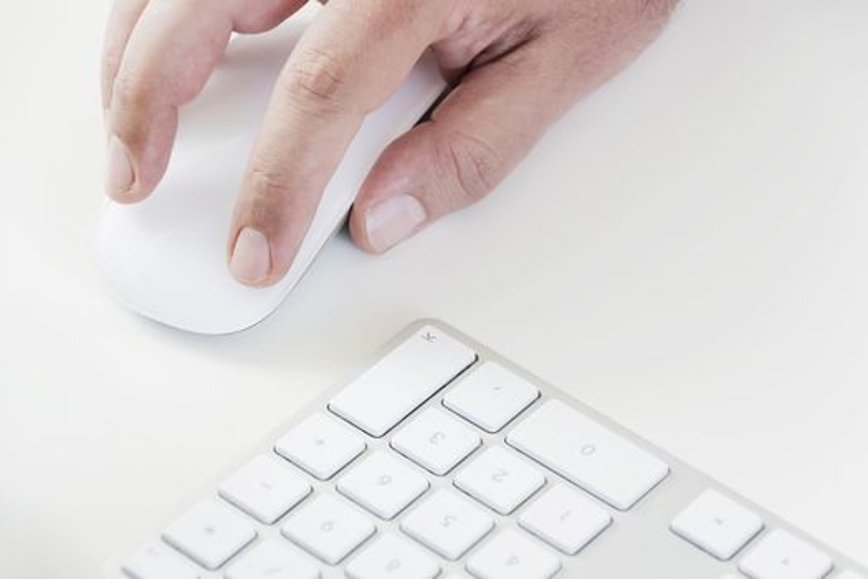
Euclidean the keycap at <587, 454>–the white computer mouse at <209, 184>	4 inches.
